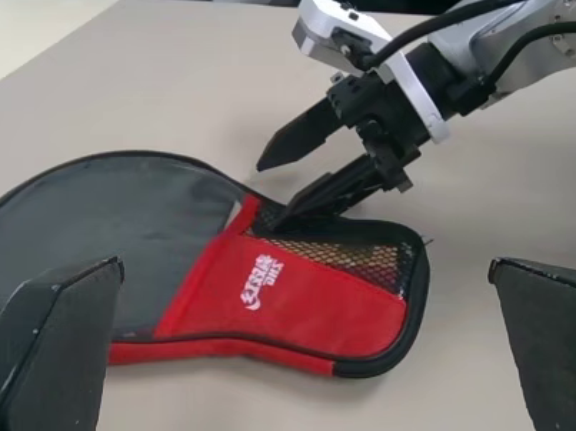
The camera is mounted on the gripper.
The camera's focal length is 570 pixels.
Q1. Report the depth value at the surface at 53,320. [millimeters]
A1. Relative to the camera, the surface at 53,320 sits at a depth of 71 mm.

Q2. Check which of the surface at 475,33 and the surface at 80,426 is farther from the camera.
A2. Comparing the surface at 80,426 and the surface at 475,33, the more distant object is the surface at 475,33.

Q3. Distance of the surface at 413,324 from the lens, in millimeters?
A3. In this image, the depth of the surface at 413,324 is roughly 286 mm.

